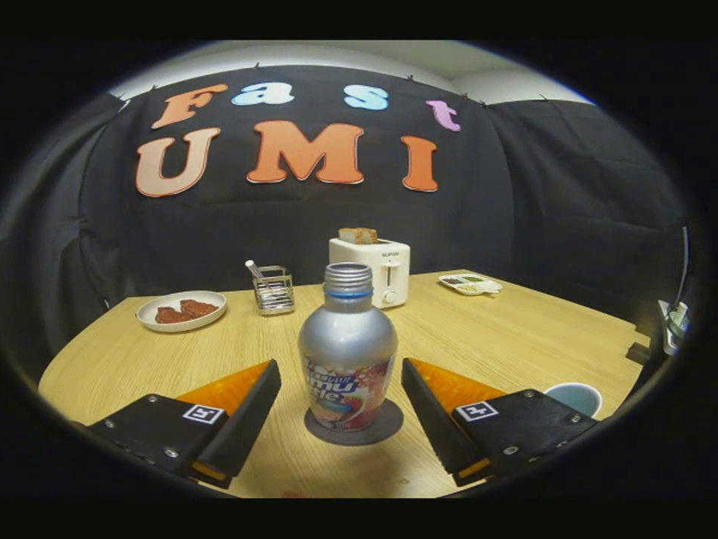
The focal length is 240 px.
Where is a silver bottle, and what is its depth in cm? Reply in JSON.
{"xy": [348, 344], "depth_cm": 13.8}
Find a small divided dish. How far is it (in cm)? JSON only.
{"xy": [470, 284], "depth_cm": 56.7}
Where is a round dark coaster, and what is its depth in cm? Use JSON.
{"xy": [388, 427], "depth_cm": 17.6}
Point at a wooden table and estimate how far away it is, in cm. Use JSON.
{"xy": [506, 337], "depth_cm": 31.2}
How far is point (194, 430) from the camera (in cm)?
5.8
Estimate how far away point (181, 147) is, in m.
0.491
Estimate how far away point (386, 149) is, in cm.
62.3
